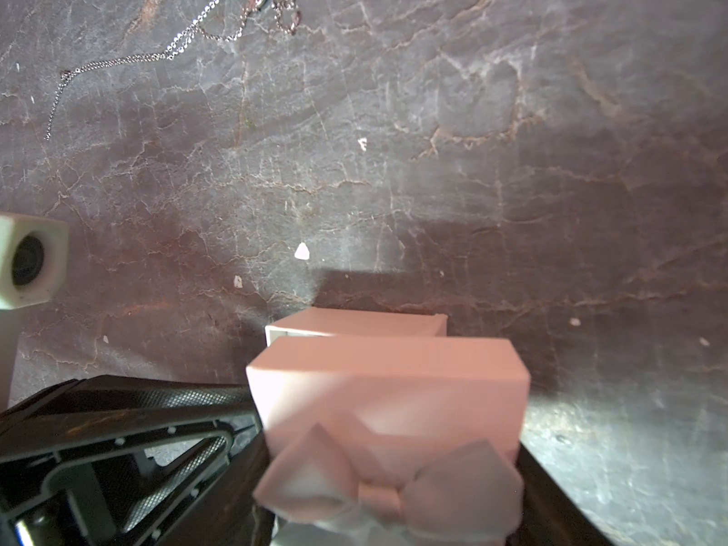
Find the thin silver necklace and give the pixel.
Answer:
[138,60]

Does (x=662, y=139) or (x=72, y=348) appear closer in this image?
(x=662, y=139)

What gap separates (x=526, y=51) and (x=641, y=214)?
0.070 meters

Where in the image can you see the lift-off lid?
[388, 392]

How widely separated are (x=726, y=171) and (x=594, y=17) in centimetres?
6.5

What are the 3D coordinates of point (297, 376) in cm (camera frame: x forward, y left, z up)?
(8.2, 1.7, -2.5)

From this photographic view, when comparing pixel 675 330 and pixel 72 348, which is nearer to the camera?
pixel 675 330

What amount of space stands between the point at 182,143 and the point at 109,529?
0.576 ft

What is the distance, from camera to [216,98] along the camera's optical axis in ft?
0.571

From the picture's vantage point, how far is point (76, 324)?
25.9 cm

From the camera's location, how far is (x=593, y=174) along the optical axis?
107 mm

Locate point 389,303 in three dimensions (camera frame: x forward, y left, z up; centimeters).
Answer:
(14.6, -1.3, -1.3)

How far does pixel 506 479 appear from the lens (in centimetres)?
6.7

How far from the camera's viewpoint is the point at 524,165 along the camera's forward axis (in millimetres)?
116

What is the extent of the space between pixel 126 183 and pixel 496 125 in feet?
0.764

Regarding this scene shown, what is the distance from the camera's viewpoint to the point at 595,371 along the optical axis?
114mm

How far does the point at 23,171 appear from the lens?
0.266 meters

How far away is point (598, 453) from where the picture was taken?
117 millimetres
